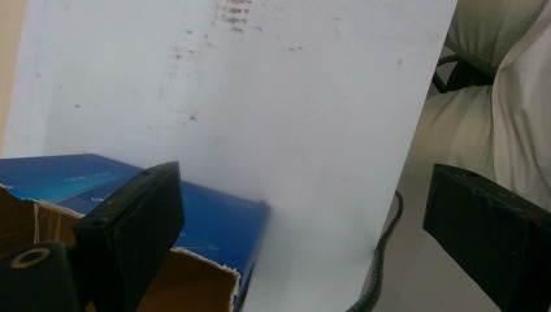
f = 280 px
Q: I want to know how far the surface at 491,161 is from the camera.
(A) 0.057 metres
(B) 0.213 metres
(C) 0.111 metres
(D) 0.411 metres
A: D
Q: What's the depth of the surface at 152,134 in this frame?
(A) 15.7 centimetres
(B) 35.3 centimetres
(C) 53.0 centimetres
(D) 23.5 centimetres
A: B
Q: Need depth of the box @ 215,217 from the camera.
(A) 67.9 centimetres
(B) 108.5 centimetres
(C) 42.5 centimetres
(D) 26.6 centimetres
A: D
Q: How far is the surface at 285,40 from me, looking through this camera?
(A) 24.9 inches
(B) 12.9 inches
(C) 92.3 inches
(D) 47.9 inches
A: B
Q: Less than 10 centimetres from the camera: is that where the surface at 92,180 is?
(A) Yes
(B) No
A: B
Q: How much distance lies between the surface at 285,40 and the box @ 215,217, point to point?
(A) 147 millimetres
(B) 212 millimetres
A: B
